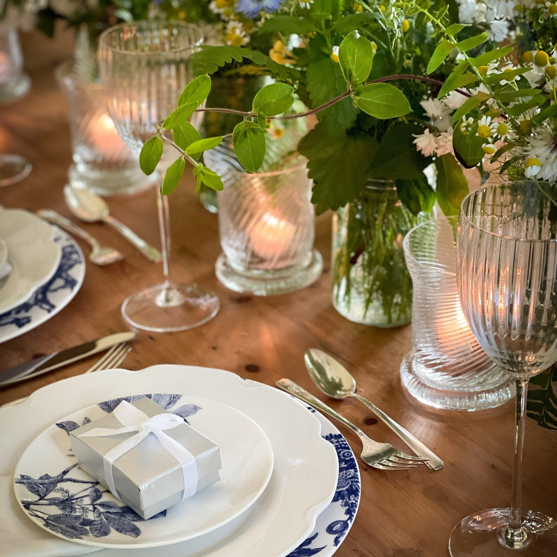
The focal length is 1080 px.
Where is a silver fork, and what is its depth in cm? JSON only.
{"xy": [370, 445], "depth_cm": 63.1}
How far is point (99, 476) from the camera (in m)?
0.57
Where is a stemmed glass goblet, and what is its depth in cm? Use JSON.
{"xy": [136, 117], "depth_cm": 74.9}
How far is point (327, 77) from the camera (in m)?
0.65
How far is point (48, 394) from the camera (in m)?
0.64
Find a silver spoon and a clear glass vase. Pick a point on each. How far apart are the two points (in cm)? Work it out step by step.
Silver spoon: at (346, 388), depth ≈ 68.0 cm
Clear glass vase: at (445, 332), depth ≈ 66.8 cm
Difference in the image plane ≈ 7.0 cm
Depth difference = 68.0 − 66.8 = 1.2 cm
Straight-line distance = √(difference in the image plane² + depth difference²) = √(7.0² + 1.2²) = 7.1 cm
